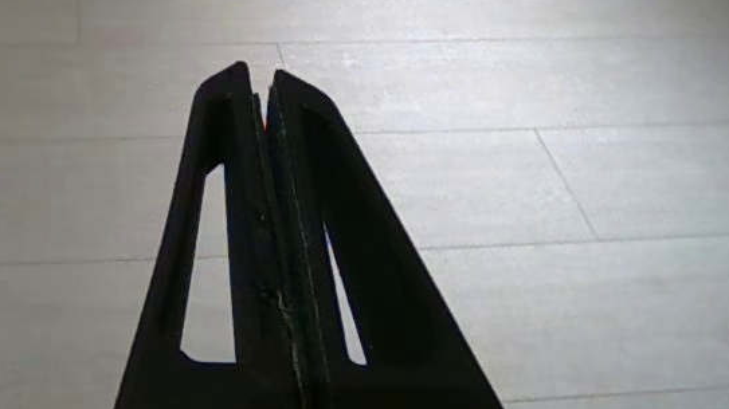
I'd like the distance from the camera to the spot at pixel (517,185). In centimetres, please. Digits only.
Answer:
111.8
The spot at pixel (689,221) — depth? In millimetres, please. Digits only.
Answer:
1135
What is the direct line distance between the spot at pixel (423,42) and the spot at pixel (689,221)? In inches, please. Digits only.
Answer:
16.8
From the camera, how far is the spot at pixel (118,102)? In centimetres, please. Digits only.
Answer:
108.2
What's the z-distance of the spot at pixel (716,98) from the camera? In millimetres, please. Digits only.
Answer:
1322
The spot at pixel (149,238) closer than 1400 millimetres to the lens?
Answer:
yes
